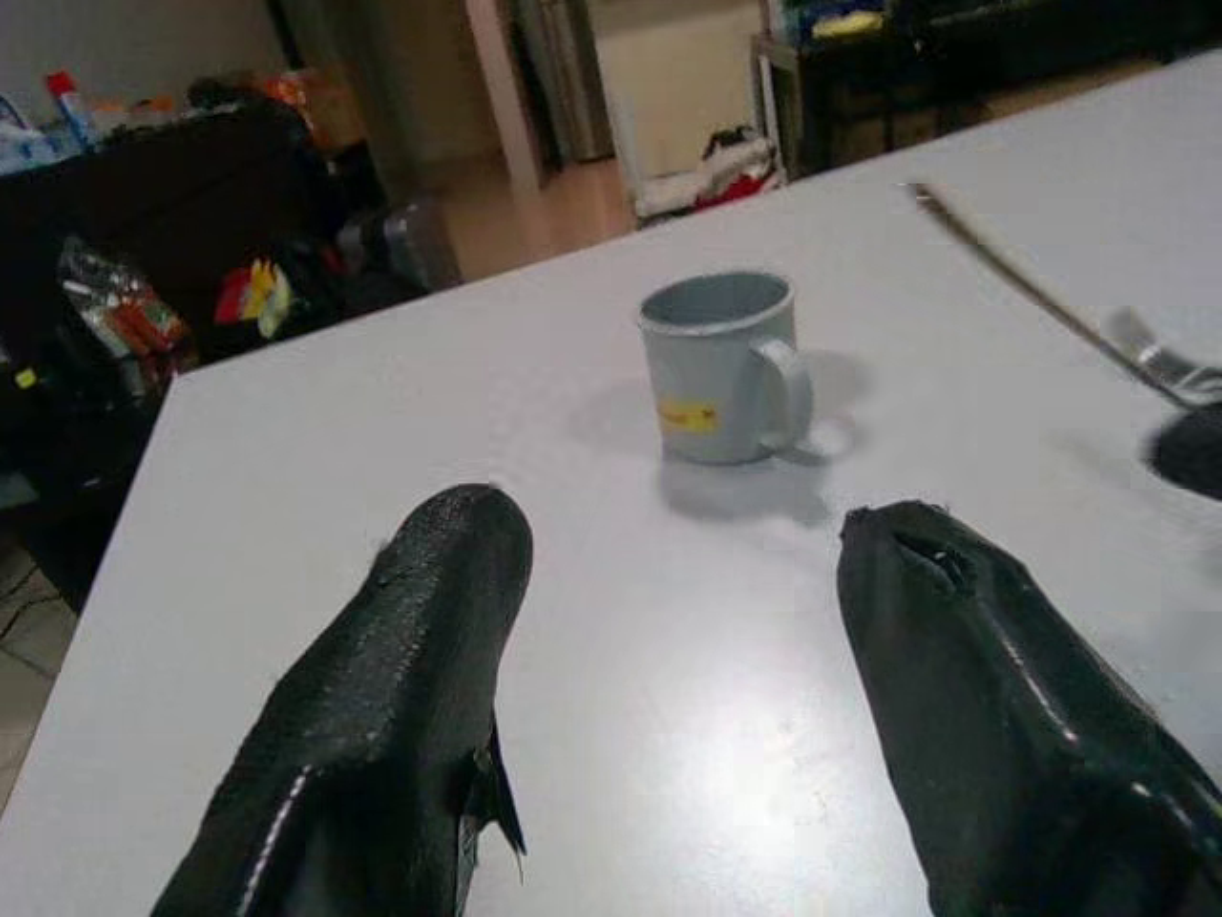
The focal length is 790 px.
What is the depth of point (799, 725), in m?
0.269
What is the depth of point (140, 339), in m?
1.602
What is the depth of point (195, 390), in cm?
66.3
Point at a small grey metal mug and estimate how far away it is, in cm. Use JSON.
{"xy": [724, 363], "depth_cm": 36.6}
